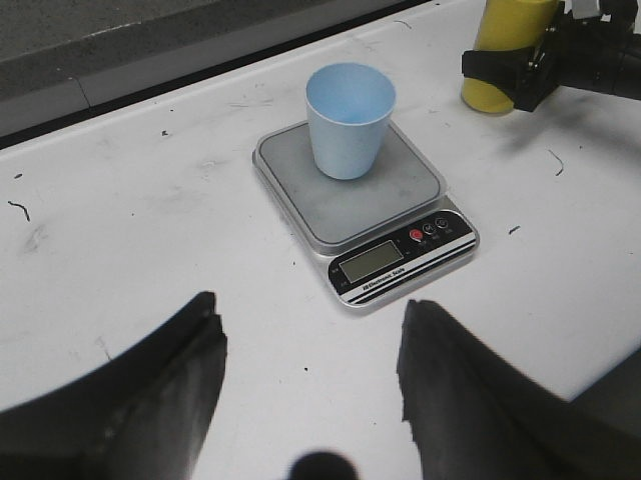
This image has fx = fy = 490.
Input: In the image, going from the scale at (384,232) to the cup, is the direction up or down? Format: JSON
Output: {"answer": "up"}
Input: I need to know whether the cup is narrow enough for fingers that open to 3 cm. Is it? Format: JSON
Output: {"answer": false}
